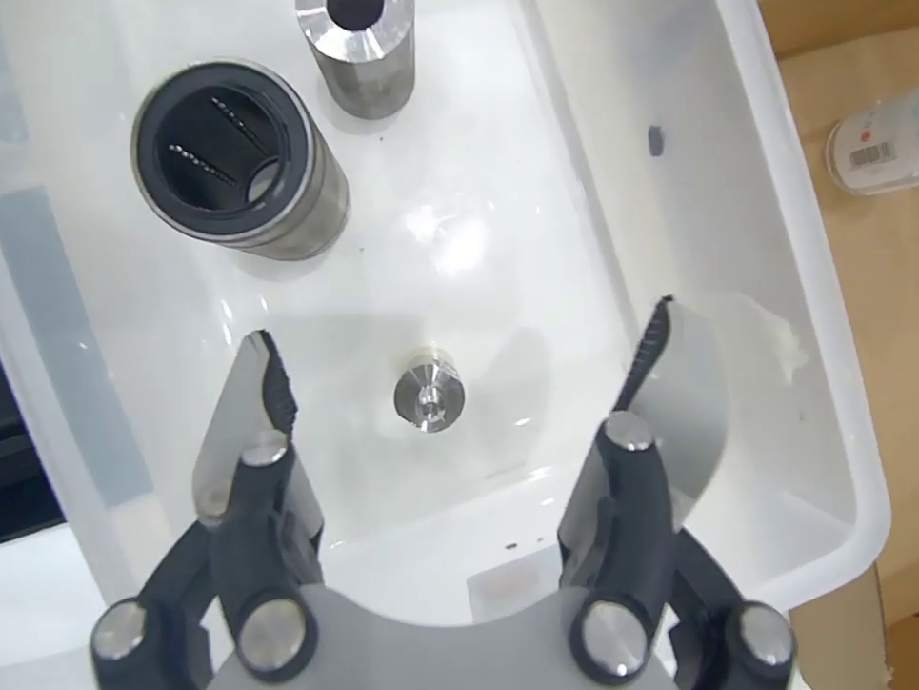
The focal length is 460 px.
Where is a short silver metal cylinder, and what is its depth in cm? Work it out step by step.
Pixel: (354, 4)
Opposite edges: (303, 32), (414, 30)
Size in the image = √((414 − 303)² + (32 − 30)²) = 111 px
Physical size ≈ 3.5 cm
Distance from the camera = focal length × physical size ÷ size in the image = 460 × 3.5 ÷ 111 = 14.5 cm
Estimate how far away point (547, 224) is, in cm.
20.3
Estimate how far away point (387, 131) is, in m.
0.194
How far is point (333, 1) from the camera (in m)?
0.143
